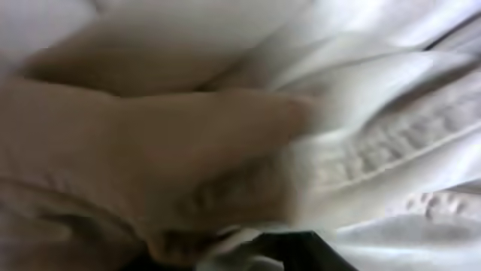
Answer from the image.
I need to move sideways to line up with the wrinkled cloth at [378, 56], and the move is 2.3 in to the right.
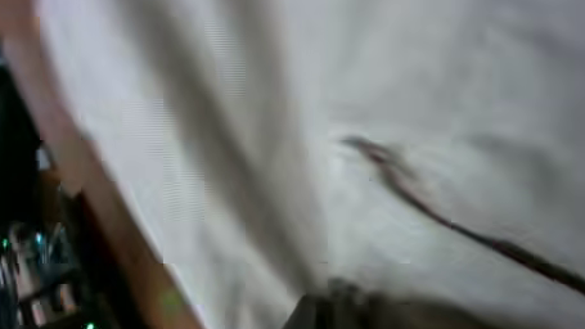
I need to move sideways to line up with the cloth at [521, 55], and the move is 1.7 in to the right.
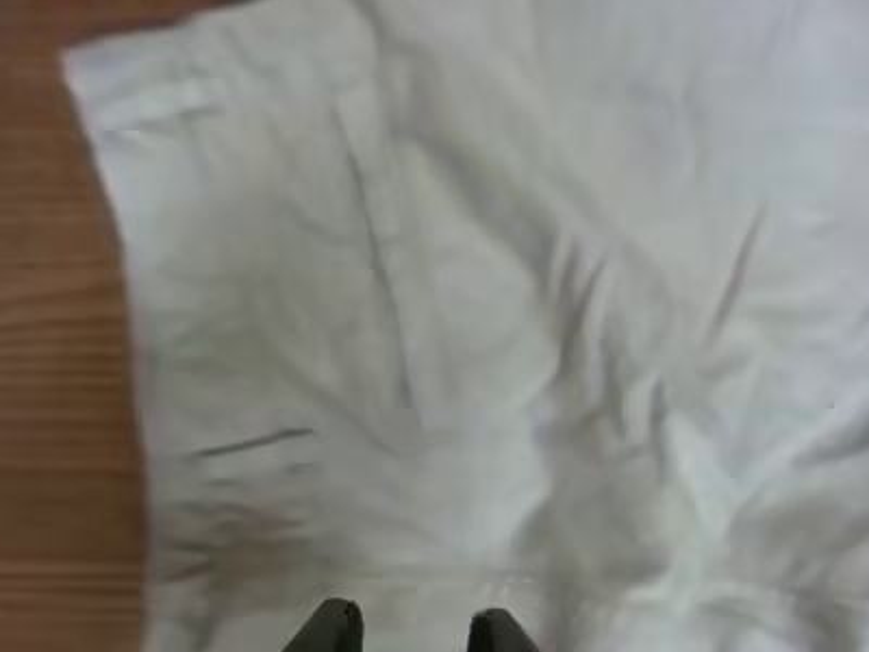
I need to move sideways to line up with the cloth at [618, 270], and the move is 3.2 in to the right.
